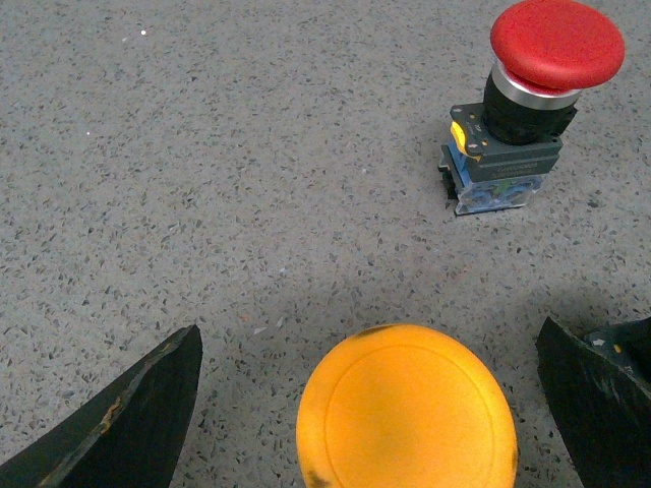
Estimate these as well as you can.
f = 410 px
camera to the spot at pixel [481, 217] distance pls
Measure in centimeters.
Around 17.7 centimeters
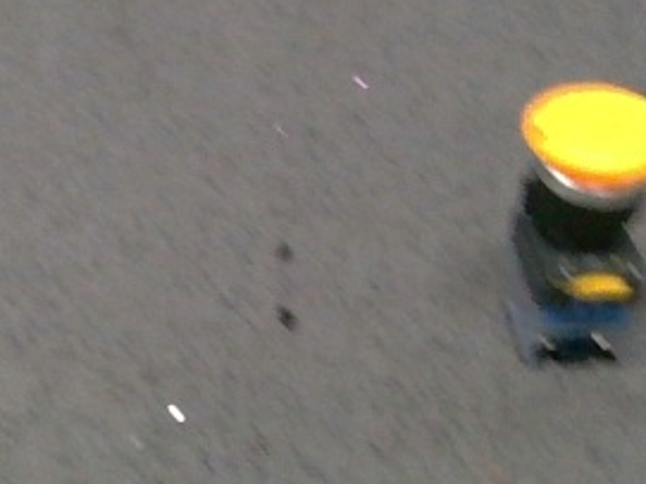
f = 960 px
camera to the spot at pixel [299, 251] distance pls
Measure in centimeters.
Around 33.2 centimeters
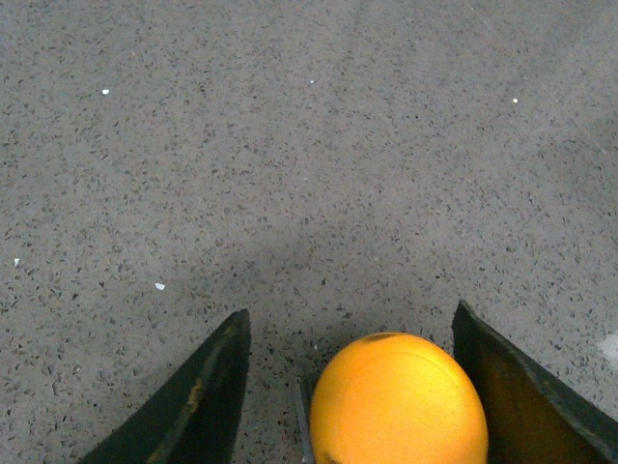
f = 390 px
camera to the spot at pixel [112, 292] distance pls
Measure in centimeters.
Around 15.6 centimeters
